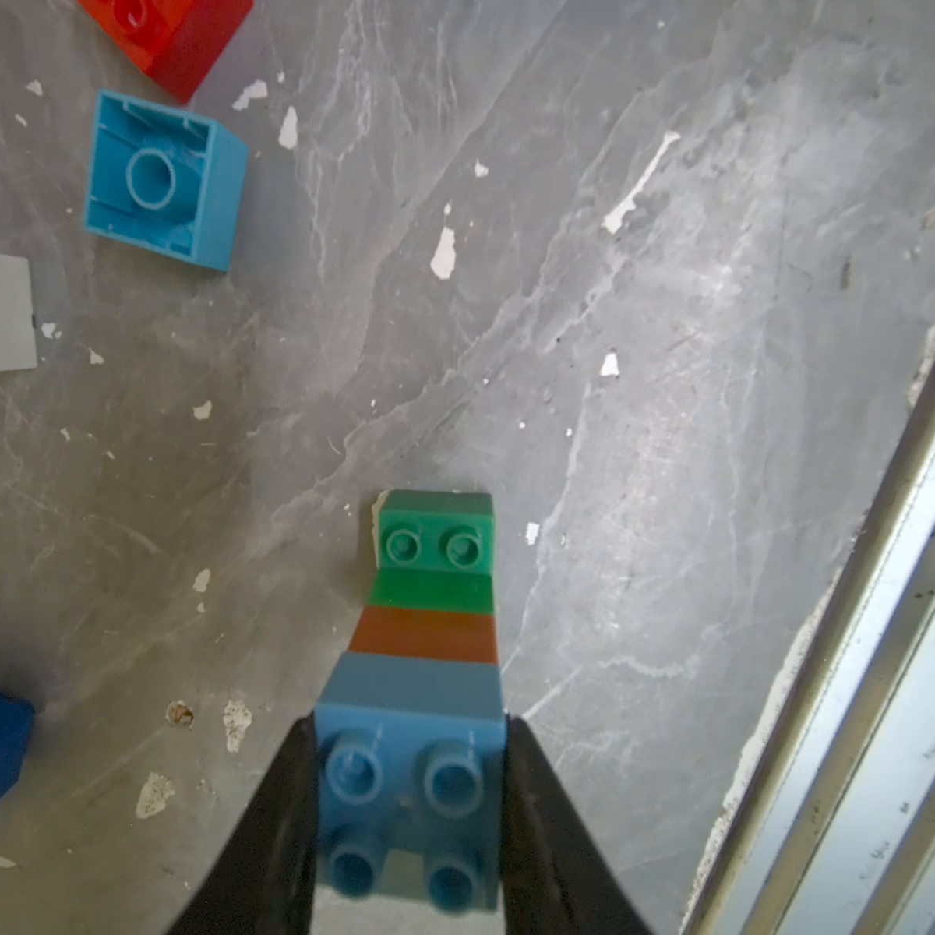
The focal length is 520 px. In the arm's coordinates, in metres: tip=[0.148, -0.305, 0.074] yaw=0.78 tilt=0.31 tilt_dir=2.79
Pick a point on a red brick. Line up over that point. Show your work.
Red brick: pixel (173, 32)
Going straight down, the gripper lands at: (398, 749)
Error right in the image ~ -0.060 m
Error up in the image ~ 0.137 m
Image right, in the arm's axes = (cos(yaw), sin(yaw)) = (cos(0.78), sin(0.78)) = (0.711, 0.703)
Image up, in the arm's axes = (-sin(yaw), cos(yaw)) = (-0.703, 0.711)
Move = error right * image right + error up * image up = -0.060 * (0.711, 0.703) + 0.137 * (-0.703, 0.711) = (-0.139, 0.055) m
Goal = tip + move = (0.148, -0.305) + (-0.139, 0.055) = (0.009, -0.250) m
Length of the move = sqrt((-0.139)**2 + 0.055**2) = 0.149 m
Lined up to begin with (within 0.02 m)? 0.149 >= 0.02, so no
